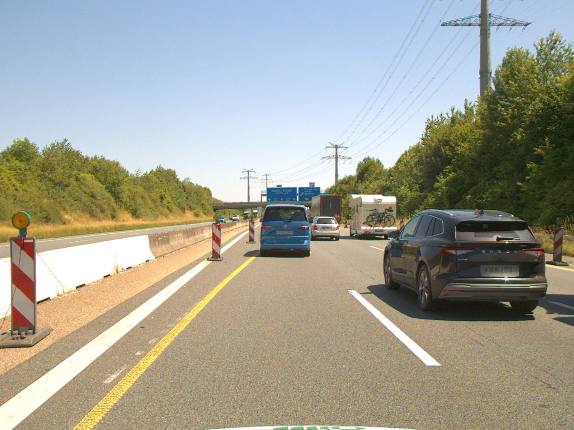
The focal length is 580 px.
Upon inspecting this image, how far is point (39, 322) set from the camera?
269 inches

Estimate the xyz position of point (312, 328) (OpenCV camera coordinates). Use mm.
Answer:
(341, 1453, 7819)

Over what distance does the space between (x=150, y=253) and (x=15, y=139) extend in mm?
61096

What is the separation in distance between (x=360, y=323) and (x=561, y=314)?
3.41 metres

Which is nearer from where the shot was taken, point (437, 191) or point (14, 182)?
point (437, 191)

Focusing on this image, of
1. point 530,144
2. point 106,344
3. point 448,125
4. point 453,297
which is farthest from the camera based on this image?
point 448,125

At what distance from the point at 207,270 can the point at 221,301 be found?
18.5ft

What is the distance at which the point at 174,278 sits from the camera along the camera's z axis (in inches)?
533

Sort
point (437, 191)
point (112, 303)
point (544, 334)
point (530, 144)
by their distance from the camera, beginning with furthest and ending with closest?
point (437, 191) > point (530, 144) > point (112, 303) > point (544, 334)

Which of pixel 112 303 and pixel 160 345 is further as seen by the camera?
pixel 112 303

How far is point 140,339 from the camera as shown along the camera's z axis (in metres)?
7.19

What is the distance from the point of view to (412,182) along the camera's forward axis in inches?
2915

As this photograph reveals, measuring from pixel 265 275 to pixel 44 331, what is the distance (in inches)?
306

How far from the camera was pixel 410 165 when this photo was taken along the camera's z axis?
253 ft

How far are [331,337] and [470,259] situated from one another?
2.57m

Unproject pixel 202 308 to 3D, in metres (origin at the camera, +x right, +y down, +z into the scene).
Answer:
(-1.35, 1.44, 9.34)

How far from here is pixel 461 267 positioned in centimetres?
843

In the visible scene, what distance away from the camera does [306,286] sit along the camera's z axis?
12379 millimetres

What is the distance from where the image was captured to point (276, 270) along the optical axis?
15.7 m

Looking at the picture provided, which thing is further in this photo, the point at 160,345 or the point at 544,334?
the point at 544,334

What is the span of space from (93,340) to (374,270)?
34.1ft

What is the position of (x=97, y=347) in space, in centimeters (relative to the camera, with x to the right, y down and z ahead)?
(-215, 144, 659)

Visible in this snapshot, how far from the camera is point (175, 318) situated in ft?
27.5
